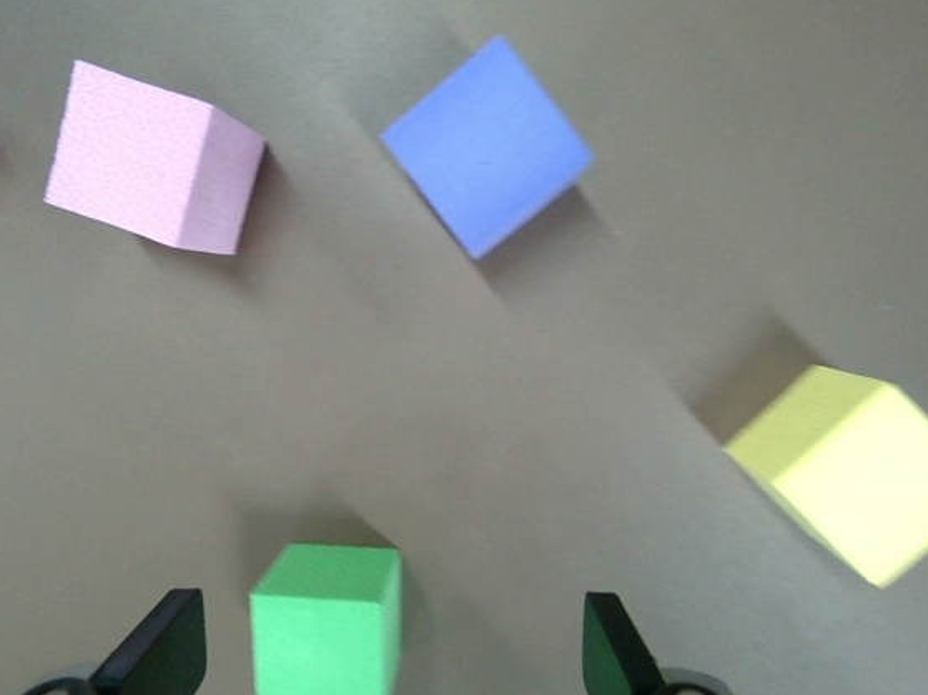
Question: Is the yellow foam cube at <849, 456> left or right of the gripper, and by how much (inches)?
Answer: For the yellow foam cube at <849, 456>: 7 inches to the right.

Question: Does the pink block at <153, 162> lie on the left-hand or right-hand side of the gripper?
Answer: Left, I think.

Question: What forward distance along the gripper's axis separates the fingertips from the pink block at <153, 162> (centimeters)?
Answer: 11 centimeters.

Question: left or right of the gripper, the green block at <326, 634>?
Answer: left

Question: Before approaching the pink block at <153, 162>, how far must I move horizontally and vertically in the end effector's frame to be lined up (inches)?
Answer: The sideways and vertical offset from the gripper's axis to the pink block at <153, 162> is 4 inches to the left and 6 inches up.

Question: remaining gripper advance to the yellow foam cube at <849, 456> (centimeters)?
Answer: Still 9 centimeters.

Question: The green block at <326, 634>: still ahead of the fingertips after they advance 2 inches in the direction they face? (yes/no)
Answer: Yes.

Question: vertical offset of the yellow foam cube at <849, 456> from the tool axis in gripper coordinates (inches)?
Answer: The up/down offset of the yellow foam cube at <849, 456> from the tool axis, in gripper coordinates, is 1 inch up.

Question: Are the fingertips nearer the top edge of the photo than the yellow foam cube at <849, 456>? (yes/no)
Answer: No.

